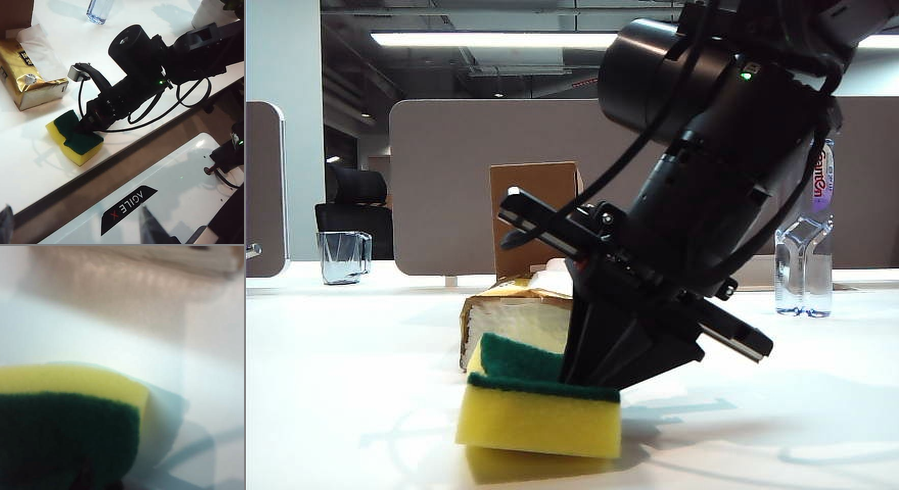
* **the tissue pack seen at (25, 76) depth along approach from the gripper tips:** 34 centimeters.
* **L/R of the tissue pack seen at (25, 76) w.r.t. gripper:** Left.
